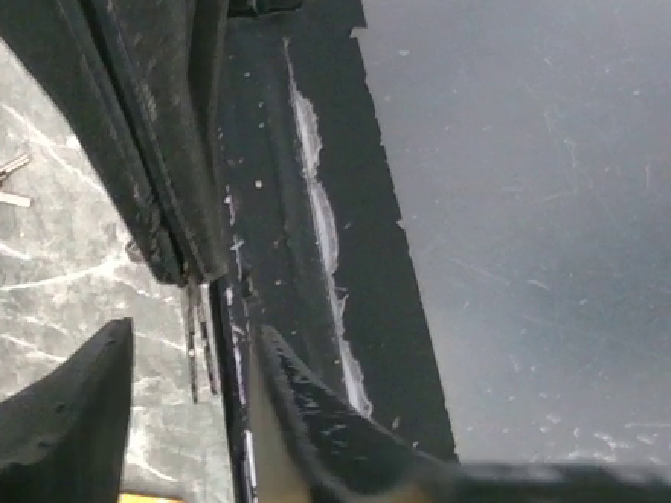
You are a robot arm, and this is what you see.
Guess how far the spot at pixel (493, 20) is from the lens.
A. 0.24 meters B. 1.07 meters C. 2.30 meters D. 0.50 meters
D
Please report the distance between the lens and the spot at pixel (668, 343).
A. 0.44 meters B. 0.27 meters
A
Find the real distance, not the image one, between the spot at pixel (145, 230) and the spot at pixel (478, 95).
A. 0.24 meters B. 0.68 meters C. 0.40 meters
C
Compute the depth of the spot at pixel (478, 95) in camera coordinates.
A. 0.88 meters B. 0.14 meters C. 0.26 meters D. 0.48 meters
D
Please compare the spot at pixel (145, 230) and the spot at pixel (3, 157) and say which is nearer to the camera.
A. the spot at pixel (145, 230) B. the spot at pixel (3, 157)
A
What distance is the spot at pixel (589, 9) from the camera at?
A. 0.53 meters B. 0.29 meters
A
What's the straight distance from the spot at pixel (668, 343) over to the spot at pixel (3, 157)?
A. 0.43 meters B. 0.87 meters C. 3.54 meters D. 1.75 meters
A
